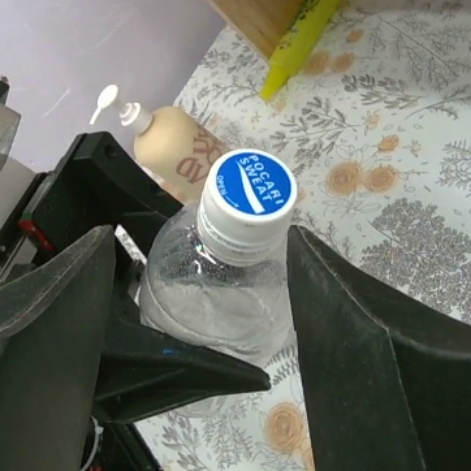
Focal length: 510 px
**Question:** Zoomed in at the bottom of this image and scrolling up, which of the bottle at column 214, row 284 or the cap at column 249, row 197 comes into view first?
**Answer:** the bottle

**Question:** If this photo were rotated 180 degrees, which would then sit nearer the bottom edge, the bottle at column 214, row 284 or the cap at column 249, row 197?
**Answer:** the cap

